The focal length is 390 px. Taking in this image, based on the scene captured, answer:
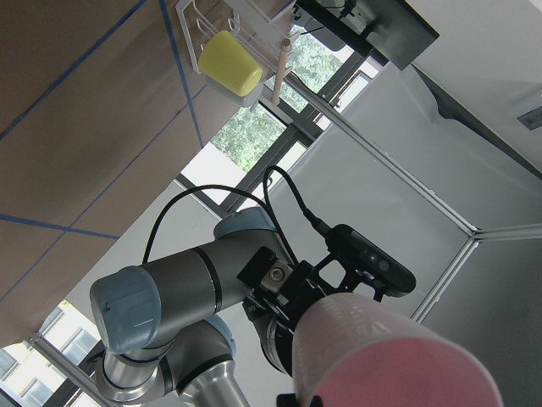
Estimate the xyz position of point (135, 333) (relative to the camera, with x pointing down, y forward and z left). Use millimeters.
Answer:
(125, 387, 133)

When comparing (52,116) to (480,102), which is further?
(480,102)

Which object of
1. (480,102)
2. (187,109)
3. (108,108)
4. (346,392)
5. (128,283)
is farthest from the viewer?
(480,102)

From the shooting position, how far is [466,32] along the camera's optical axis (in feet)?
7.568

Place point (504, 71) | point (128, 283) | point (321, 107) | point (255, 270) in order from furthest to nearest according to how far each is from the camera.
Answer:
point (504, 71) → point (321, 107) → point (128, 283) → point (255, 270)

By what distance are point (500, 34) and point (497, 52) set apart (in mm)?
138

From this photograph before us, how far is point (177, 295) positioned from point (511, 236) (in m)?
1.086

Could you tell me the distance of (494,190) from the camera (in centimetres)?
283.6

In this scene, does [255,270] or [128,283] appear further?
[128,283]

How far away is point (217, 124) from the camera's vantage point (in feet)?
4.149

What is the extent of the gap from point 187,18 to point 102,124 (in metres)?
0.228

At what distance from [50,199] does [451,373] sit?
71.1cm

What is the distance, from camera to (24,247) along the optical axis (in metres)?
0.751

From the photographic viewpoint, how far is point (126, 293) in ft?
1.269

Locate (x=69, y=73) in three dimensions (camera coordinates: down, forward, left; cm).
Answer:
(-17.2, 51.1, 26.3)

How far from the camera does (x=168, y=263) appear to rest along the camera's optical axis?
43.1 cm

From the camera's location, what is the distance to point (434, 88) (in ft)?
9.416

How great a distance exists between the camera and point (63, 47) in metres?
0.468

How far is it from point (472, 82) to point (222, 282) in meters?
2.717

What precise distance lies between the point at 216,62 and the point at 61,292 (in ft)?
2.889

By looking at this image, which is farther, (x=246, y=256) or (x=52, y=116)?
(x=52, y=116)

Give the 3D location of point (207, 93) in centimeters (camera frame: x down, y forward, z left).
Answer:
(-28.0, 98.4, 16.1)

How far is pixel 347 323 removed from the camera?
7.53 inches
